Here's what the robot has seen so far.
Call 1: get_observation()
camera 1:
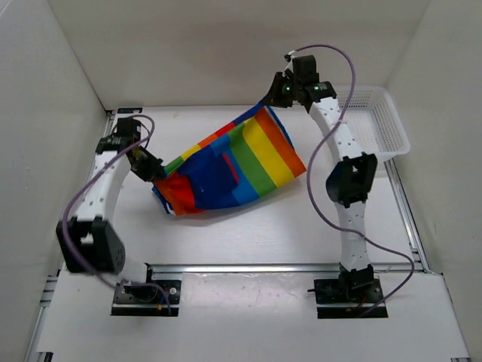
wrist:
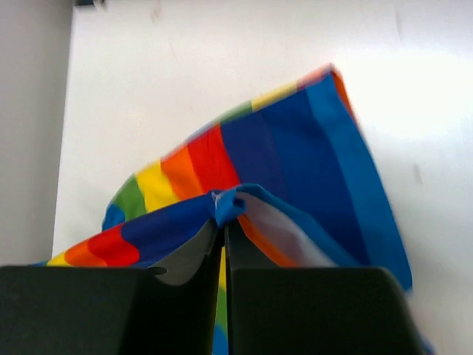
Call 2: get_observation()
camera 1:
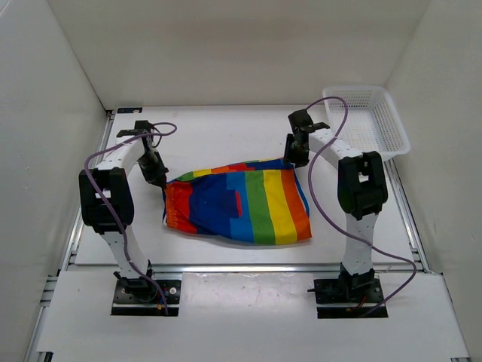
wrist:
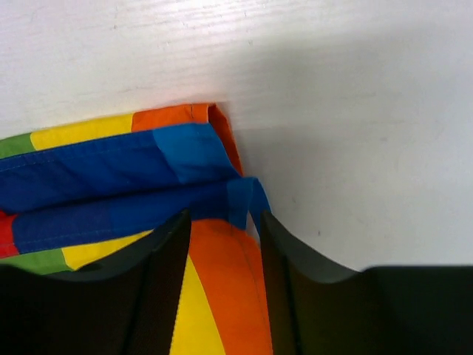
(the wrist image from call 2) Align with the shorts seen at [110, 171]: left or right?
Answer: Left, that's it.
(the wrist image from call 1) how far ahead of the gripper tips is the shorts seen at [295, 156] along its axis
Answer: The shorts seen at [295, 156]: 15.0 centimeters.
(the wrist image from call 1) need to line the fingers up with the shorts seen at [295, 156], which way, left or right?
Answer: Right, I think.
